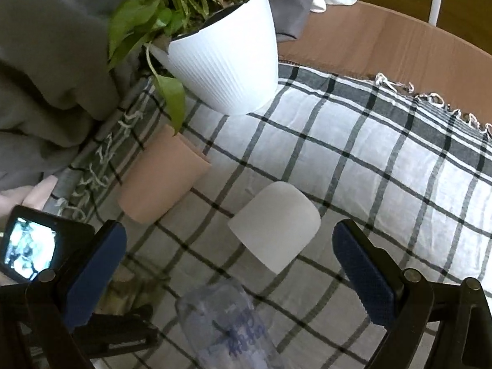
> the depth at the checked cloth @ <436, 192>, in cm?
19.9 centimetres
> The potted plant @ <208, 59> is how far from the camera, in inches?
8.7 inches
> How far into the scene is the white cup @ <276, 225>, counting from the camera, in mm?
196 millimetres
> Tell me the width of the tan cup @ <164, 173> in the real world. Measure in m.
0.067 metres
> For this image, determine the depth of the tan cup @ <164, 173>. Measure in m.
0.262 metres
